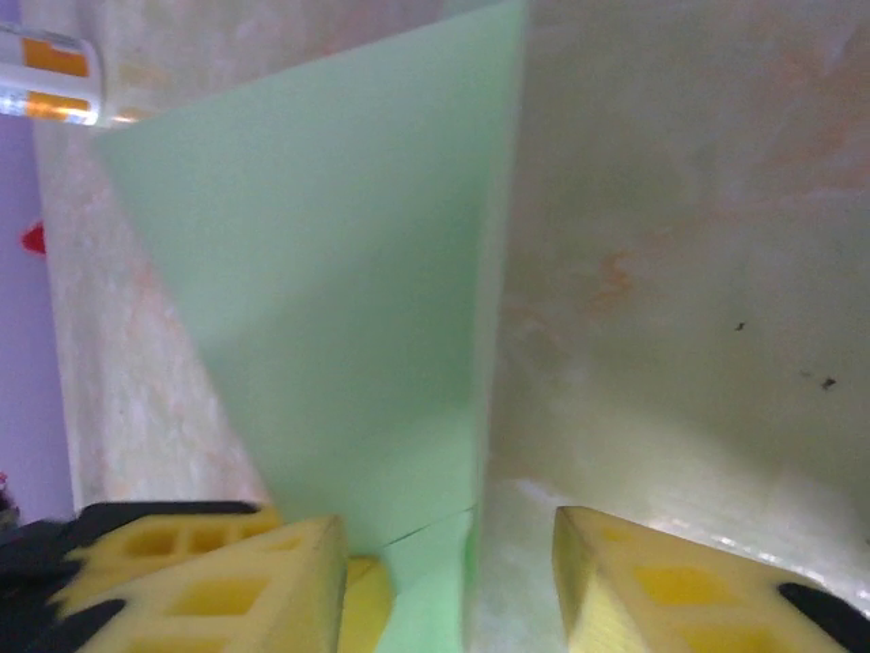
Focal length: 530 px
Query: how much left or right till im lined up with the bottle at <49, 71>
Result: 23.1 centimeters left, more or less.
Query: How far ahead along the tool axis is the bottle at <49, 71> from the TCP?
Result: Approx. 27.3 centimeters.
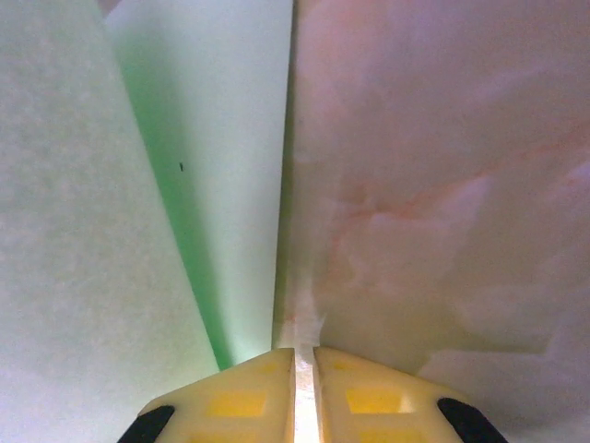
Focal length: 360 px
Query: how much left or right till im lined up with the paper at <103, 334>
Result: 4.6 centimeters left, more or less.
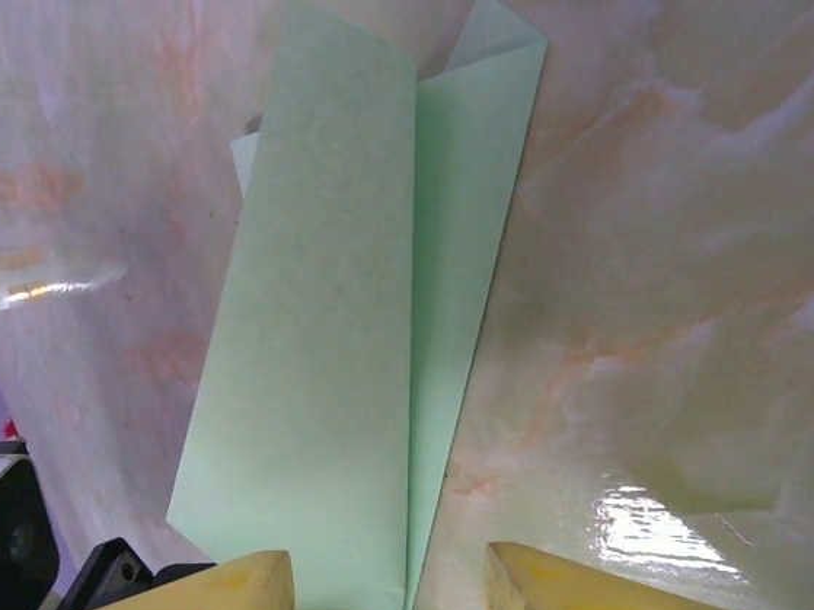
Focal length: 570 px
Query: how much left or right till im lined up with the paper at <475, 108>
Result: 1.5 centimeters right, more or less.
